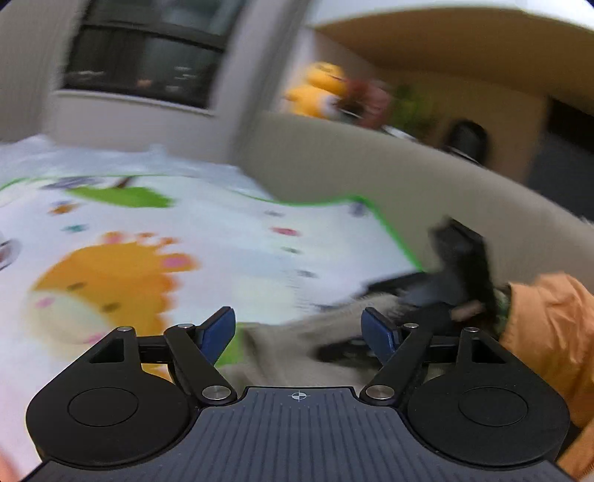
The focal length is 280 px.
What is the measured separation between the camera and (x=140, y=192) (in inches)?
23.71

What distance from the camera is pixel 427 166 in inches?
22.26

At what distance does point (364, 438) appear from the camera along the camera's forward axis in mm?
43

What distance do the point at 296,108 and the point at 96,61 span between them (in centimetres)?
164.5

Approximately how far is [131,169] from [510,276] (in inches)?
41.41

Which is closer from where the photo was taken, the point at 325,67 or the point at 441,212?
the point at 441,212

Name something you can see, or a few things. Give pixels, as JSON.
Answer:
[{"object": "orange sleeve", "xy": [549, 326]}]

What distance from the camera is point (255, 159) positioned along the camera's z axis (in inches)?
48.29

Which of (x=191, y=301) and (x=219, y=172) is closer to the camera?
(x=191, y=301)

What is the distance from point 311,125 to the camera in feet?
3.040

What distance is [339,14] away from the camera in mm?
947

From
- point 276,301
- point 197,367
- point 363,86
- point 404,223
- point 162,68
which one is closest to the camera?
point 197,367

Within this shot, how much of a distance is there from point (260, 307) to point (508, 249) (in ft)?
1.472

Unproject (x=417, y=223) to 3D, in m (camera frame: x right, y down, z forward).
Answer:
(0.260, -0.047, 0.571)

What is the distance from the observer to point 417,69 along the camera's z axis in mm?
1155

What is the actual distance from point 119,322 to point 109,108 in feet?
6.407

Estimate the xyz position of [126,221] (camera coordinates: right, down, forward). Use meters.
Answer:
(-0.331, -0.045, 0.455)

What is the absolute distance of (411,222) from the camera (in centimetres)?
58.5
